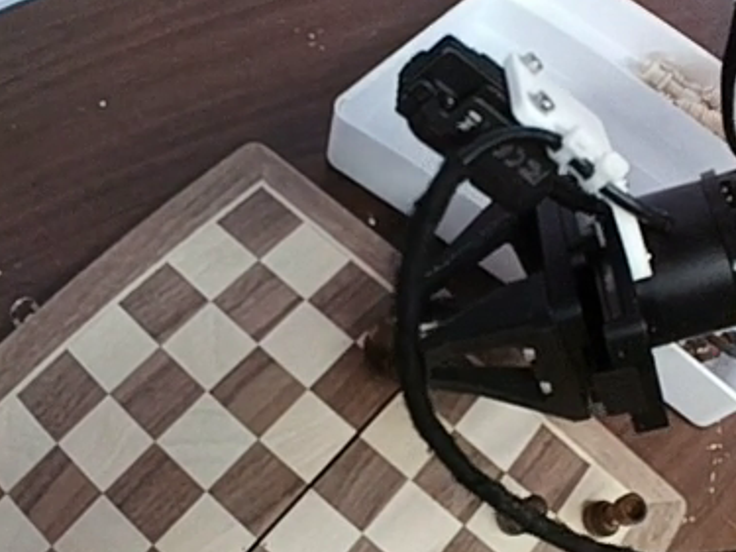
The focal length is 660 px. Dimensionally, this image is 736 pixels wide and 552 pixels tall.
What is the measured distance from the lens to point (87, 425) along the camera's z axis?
9.98 inches

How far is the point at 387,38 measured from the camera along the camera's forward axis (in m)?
0.44

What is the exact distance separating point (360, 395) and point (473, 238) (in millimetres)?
83

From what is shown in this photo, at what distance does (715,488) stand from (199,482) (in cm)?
26.5

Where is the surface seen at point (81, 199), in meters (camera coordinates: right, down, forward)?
(-0.155, -0.044, 0.336)

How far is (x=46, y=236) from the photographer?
32.1 cm

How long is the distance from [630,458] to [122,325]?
24.1cm

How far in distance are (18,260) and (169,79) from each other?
0.15 m

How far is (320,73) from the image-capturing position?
409 millimetres

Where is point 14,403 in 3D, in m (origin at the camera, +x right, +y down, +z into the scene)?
(-0.152, 0.051, 0.253)

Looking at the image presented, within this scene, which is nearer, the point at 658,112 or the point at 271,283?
the point at 271,283

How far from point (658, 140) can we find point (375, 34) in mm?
209

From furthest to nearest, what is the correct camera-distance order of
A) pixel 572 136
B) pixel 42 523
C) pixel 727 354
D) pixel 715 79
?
pixel 715 79 > pixel 727 354 > pixel 42 523 > pixel 572 136

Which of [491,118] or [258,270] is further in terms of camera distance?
[258,270]

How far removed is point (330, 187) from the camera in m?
0.36

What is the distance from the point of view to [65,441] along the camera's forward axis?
0.816ft

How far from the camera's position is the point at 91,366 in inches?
10.51

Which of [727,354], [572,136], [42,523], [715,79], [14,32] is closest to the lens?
[572,136]

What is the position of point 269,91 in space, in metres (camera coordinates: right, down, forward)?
(-0.060, -0.114, 0.394)

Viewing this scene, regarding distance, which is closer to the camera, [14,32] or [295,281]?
[295,281]

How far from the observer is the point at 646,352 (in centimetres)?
19.1

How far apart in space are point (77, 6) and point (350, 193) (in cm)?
24.9

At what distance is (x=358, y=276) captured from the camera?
1.013ft
